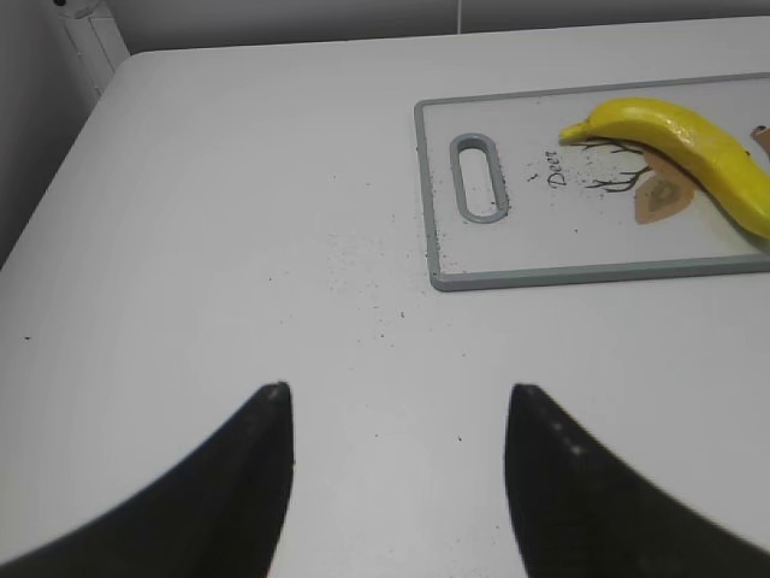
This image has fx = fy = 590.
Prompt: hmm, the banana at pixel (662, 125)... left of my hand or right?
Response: right

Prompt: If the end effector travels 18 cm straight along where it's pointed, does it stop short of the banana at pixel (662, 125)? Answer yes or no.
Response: yes

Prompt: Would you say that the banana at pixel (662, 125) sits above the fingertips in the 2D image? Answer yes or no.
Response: yes

